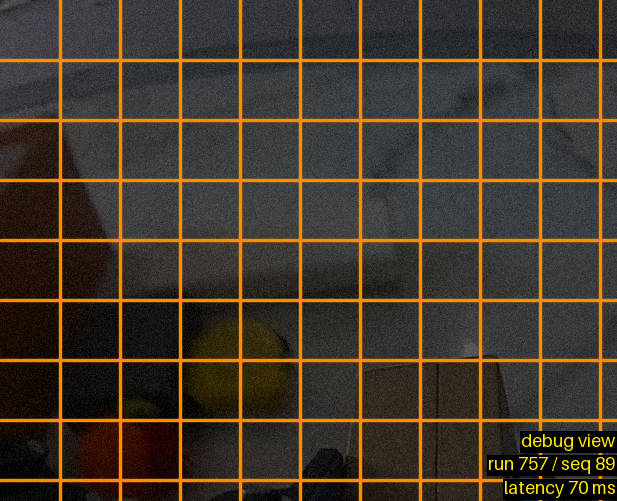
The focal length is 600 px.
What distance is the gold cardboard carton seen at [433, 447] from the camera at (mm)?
133mm, roughly.
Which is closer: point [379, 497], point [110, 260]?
Point [379, 497] is nearer.
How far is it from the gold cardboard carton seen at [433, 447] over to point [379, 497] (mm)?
Around 17mm.
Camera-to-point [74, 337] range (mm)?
That's 333mm.
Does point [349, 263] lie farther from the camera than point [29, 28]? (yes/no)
No
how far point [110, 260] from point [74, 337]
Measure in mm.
That's roughly 114mm.
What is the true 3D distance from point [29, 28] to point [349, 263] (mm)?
roughly 2047mm
